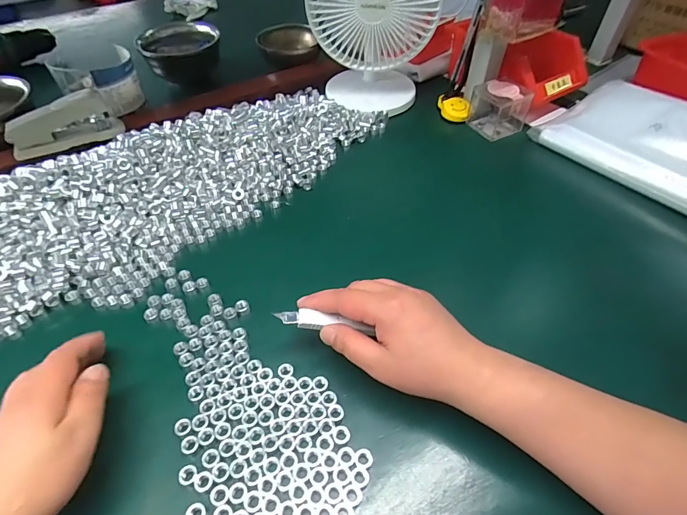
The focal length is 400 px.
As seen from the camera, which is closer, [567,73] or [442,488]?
[442,488]

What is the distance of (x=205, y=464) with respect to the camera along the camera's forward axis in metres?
0.281

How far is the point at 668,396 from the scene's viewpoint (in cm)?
48.6

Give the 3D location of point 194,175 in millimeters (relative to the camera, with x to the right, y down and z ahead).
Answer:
(-173, -95, 470)

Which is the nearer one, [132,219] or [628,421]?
[628,421]

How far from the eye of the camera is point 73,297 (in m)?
0.383

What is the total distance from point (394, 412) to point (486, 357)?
0.084 metres

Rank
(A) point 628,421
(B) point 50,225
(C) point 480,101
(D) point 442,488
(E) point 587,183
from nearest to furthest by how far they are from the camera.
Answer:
(A) point 628,421
(D) point 442,488
(B) point 50,225
(E) point 587,183
(C) point 480,101

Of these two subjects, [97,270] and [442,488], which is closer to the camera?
[442,488]

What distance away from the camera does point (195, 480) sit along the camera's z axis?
0.275 m

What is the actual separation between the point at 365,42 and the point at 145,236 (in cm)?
37.9

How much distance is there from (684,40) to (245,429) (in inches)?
36.49

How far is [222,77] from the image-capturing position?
98.7cm

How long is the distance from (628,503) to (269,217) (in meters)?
0.392

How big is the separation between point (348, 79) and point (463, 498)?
59.0 centimetres

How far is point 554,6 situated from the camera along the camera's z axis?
47.6cm

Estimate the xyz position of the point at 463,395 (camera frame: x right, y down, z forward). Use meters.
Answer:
(0.079, 0.091, 0.267)

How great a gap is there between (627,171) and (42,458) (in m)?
0.604

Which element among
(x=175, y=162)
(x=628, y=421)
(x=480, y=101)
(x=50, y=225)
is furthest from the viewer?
(x=480, y=101)

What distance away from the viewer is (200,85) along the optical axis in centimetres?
68.6

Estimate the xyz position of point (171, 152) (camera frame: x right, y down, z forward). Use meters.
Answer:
(-0.200, -0.122, 0.471)

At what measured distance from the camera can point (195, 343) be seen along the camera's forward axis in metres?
0.346

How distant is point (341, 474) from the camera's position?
0.906ft
